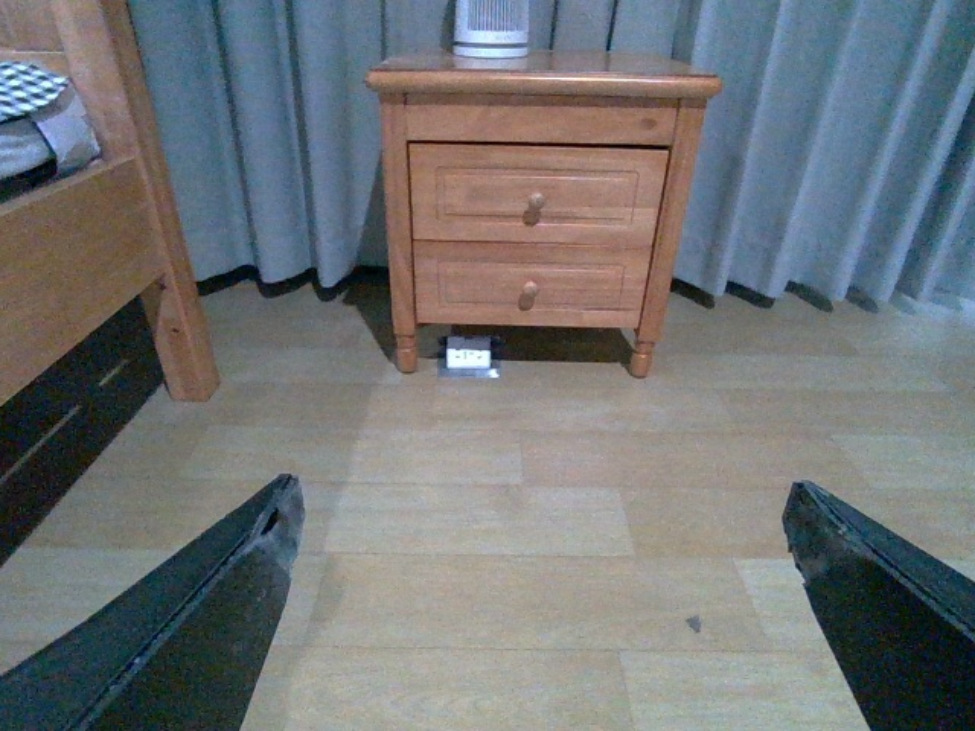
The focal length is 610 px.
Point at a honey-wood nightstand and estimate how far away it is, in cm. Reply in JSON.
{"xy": [540, 171], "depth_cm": 86.1}
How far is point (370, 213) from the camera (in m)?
1.223
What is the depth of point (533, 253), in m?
0.918
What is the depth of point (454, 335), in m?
1.084
